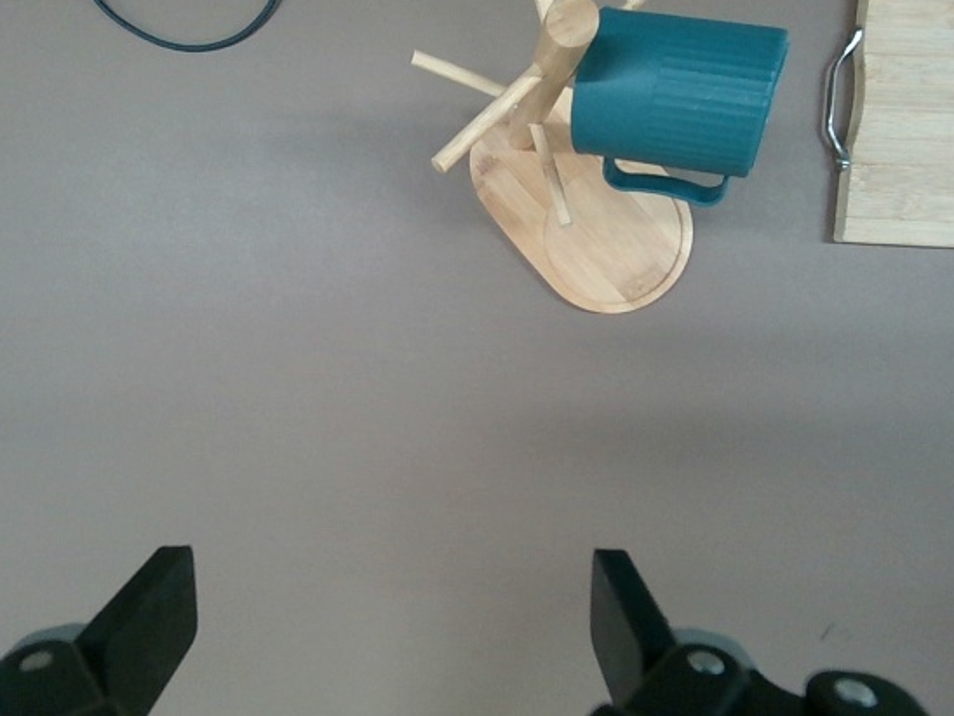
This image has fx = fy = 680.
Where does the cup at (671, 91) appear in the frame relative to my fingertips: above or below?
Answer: above
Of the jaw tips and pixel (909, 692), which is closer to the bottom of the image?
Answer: pixel (909, 692)
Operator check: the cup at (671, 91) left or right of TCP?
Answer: right
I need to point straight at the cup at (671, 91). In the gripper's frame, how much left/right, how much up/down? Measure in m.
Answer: 0.130 m right; 0.169 m up
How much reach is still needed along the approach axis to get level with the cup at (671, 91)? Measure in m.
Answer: 0.195 m
